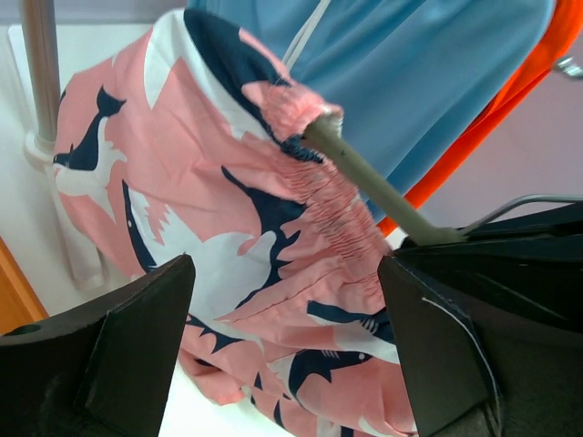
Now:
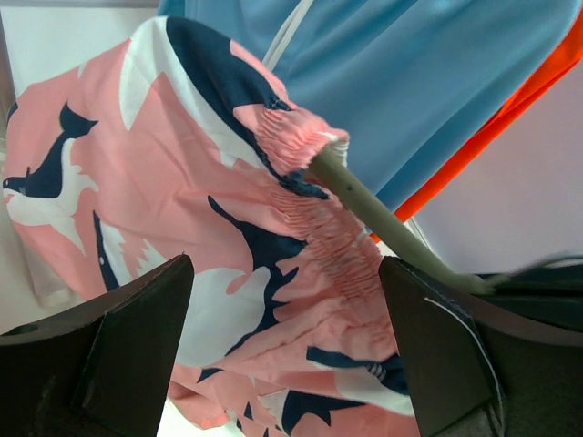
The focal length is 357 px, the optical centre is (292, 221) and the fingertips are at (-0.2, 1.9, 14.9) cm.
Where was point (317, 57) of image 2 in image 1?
[328, 63]
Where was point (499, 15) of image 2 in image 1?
[485, 21]
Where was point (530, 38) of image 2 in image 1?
[512, 40]
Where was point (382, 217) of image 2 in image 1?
[371, 179]
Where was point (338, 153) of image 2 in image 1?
[334, 128]
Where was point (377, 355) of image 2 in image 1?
[369, 308]
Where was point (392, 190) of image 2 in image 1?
[398, 177]
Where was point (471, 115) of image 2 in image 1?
[462, 111]
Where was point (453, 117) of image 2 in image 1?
[446, 113]
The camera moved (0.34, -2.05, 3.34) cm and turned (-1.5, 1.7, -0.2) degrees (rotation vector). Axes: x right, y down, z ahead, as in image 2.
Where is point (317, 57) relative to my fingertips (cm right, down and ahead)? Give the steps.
In image 1: (328, 63)
Lens distortion: small
Without the rotation = (328, 63) rotated by (1.5, -1.7, 0.2) degrees = (318, 52)
Shift in y = 52 - 57 = -5 px, too small to triangulate
Depth by eye: about 31.1 cm
Right of the camera = (x - centre x) * depth / focal length = (317 - 292) * 31.1 / 357 = 2.2 cm
Down from the camera = (y - centre y) * depth / focal length = (57 - 221) * 31.1 / 357 = -14.3 cm
Offset = (right, down, depth) - fingertips = (2.2, -14.3, 31.1) - (-0.2, 1.9, 14.9) = (2.4, -16.2, 16.2) cm
Between the fingers? no
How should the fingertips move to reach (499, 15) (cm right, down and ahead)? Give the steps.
In image 1: (485, 21)
Lens distortion: small
Without the rotation = (485, 21) rotated by (1.5, -1.7, 0.2) degrees = (475, 12)
Shift in x = 475 - 499 = -24 px
Pixels from centre = 475 - 292 = 183 px
Depth = (focal length * move right - pixels from centre * move ahead) / shift = (357 * 0.34 - 183 * 3.34) / (-24) = (121.38 - 611.22) / (-24) = -489.84 / (-24) = 20.4 cm
Right of the camera: about 12.0 cm
Down from the camera: about -12.0 cm
Offset = (right, down, depth) - fingertips = (12.0, -12.0, 20.4) - (-0.2, 1.9, 14.9) = (12.2, -13.9, 5.5) cm
Between the fingers? no
